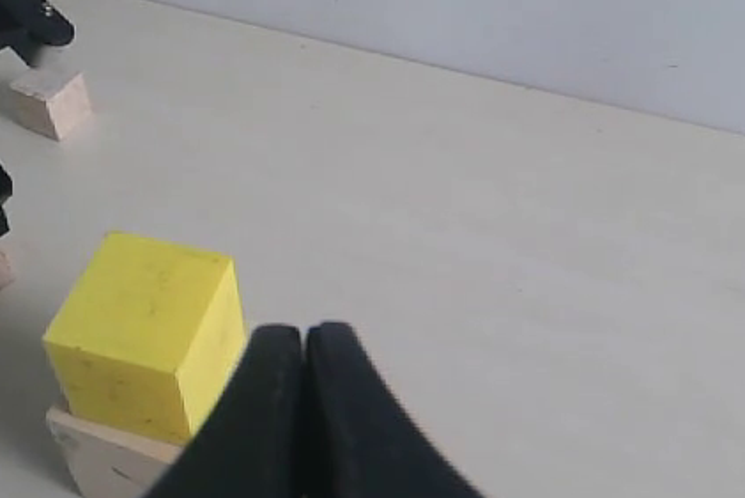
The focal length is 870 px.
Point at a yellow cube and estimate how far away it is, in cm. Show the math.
Position in the image: (144, 344)
Edge pixels: (119, 428), (173, 243)
Apparent size = √((173 - 119)² + (428 - 243)²) = 193 px
Physical size ≈ 8.3 cm
Depth = focal length · physical size / apparent size = 870 · 8.3 / 193 = 37.4 cm
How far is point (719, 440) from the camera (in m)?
0.45
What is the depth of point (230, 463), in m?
0.08
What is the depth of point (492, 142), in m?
0.63
